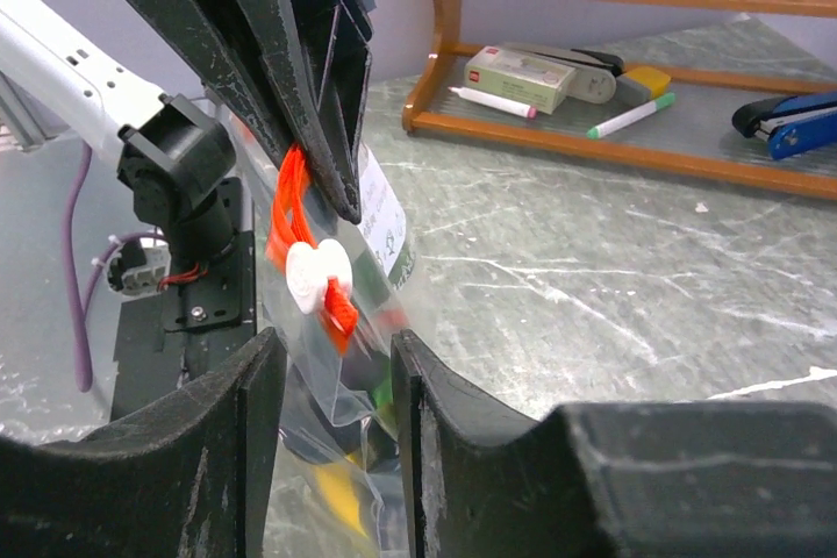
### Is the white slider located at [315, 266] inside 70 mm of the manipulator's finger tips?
Yep.

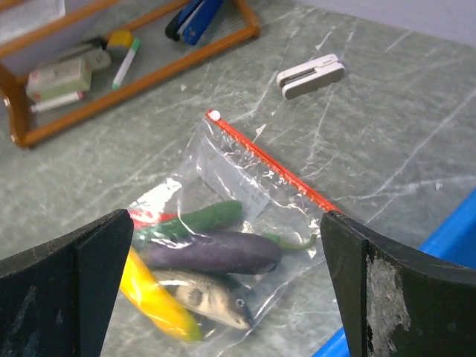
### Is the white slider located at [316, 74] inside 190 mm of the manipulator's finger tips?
Nope.

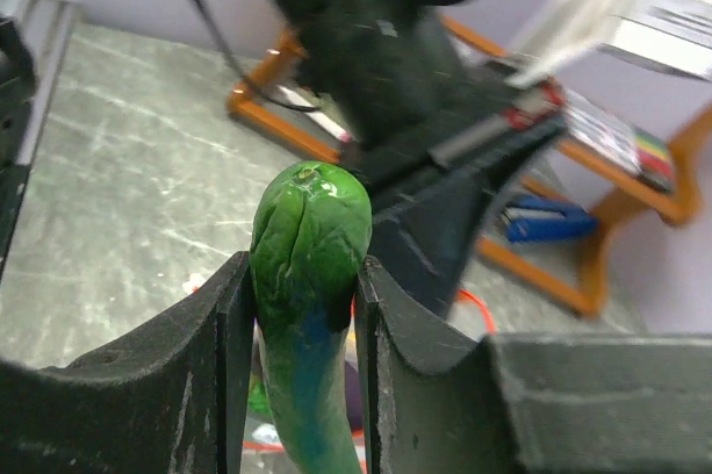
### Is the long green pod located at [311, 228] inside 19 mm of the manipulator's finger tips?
Nope.

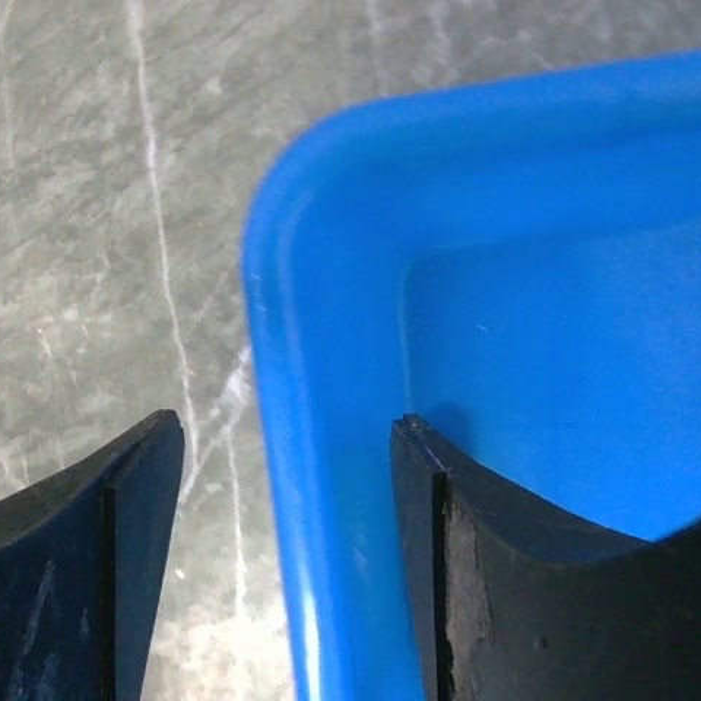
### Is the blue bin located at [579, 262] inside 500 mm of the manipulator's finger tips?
Yep.

